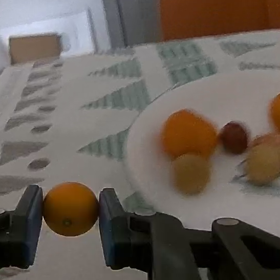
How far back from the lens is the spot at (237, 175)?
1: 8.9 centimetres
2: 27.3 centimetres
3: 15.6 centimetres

2

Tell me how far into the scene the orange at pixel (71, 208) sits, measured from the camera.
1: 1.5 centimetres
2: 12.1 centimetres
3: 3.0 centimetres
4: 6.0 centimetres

2

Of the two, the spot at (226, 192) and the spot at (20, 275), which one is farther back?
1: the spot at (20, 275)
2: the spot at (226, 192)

2

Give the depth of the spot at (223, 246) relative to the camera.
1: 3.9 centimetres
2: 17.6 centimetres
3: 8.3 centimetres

3

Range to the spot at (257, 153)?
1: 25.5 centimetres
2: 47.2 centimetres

1

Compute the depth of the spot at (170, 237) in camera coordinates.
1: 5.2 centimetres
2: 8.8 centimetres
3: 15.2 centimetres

2

